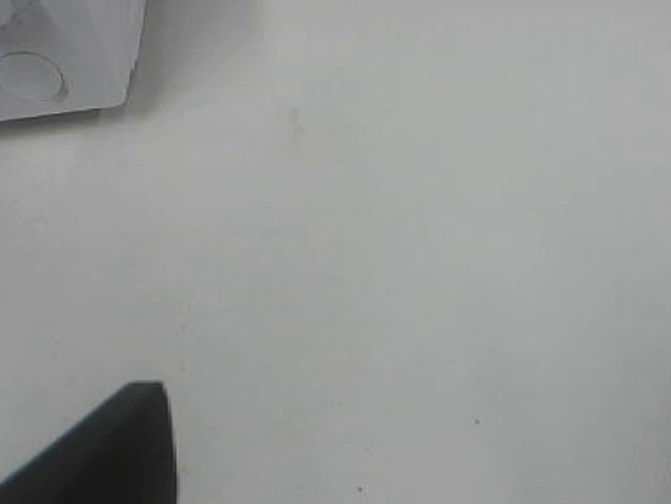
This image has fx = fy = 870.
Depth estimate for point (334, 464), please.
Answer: I'd say 37.8 cm.
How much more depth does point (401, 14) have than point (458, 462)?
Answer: My estimate is 19.8 cm.
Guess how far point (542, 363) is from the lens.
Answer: It's about 39.2 cm away.
